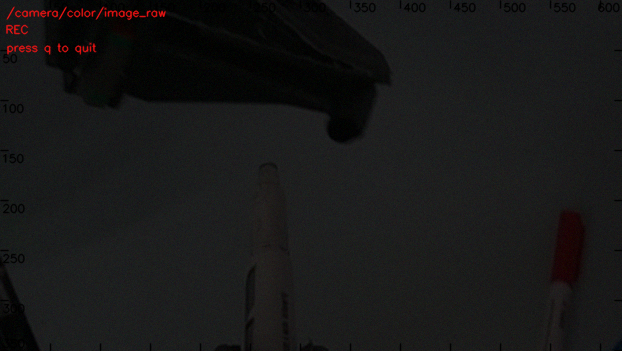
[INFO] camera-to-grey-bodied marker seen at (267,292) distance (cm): 14.5
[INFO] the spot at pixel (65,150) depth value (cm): 43.6
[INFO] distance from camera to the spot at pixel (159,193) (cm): 41.5
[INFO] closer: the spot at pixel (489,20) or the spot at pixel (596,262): spot at pixel (596,262)
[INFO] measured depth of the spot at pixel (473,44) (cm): 46.9
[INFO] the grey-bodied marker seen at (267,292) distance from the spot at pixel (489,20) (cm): 37.3
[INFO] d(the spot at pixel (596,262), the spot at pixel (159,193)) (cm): 23.2
